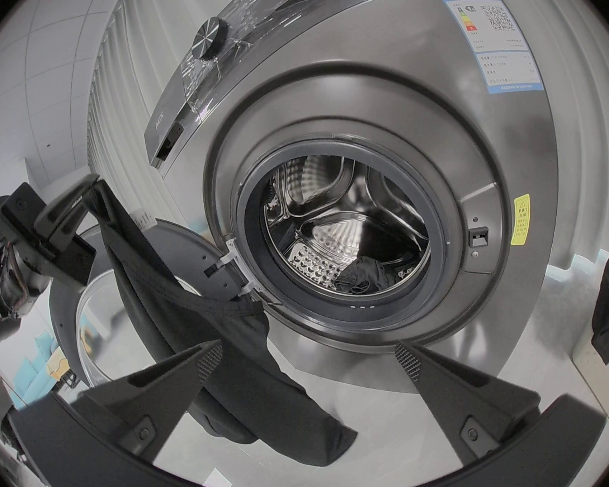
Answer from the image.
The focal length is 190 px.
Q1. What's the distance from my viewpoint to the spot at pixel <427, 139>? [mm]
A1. Around 139 mm

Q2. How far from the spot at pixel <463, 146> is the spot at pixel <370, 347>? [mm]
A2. Around 354 mm

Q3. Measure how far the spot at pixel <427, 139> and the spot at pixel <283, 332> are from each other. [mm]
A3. Around 471 mm

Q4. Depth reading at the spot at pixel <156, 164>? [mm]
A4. Around 313 mm

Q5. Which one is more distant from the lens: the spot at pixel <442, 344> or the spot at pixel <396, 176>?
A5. The spot at pixel <442, 344>

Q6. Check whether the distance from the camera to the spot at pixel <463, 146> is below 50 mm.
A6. No

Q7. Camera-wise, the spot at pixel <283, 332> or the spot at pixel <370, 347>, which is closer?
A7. The spot at pixel <370, 347>

